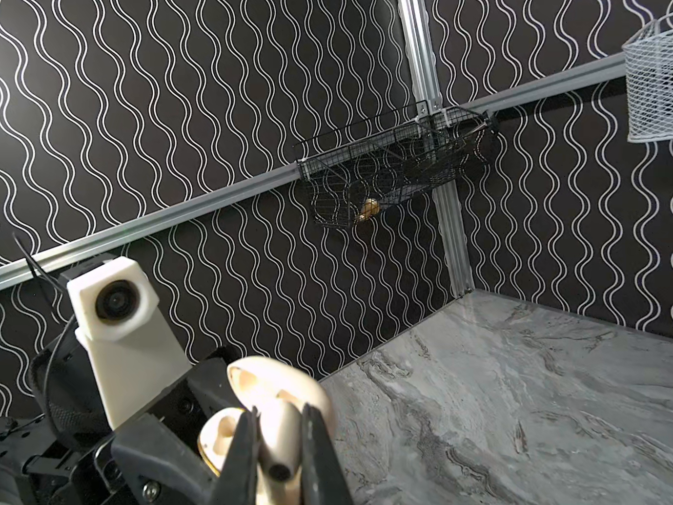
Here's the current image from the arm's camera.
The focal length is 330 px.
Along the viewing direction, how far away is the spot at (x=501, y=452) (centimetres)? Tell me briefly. Looks like 47.2 cm.
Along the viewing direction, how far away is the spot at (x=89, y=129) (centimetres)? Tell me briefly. Looks like 44.6 cm.
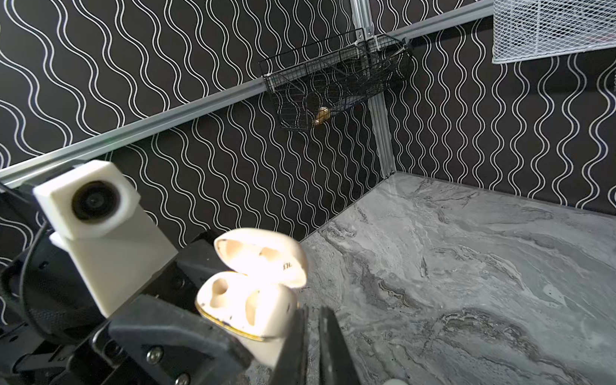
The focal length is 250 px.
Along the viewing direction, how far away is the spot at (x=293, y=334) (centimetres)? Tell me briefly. Looks like 8.0 cm.
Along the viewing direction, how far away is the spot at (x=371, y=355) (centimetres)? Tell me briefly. Looks like 39.7 cm.
